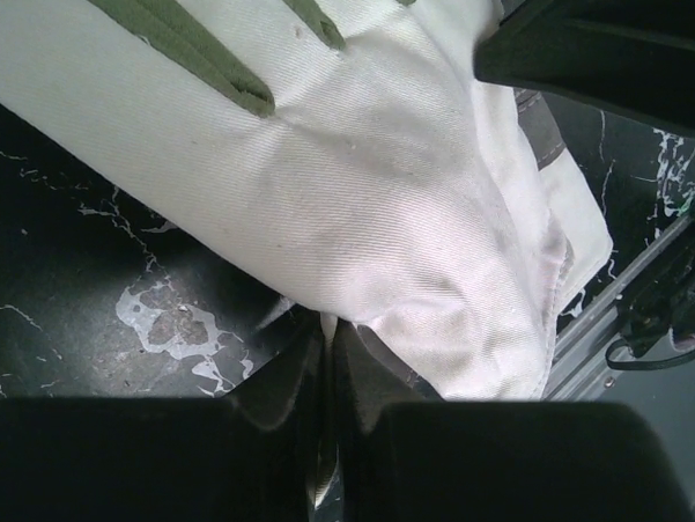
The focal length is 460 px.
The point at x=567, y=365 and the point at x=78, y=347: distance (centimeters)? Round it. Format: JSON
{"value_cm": 30}
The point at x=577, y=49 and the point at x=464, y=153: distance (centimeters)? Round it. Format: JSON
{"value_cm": 5}
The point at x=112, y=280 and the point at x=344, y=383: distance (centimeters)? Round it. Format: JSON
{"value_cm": 10}
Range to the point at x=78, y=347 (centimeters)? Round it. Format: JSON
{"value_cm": 15}
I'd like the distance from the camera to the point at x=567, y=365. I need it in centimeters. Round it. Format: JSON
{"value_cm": 32}
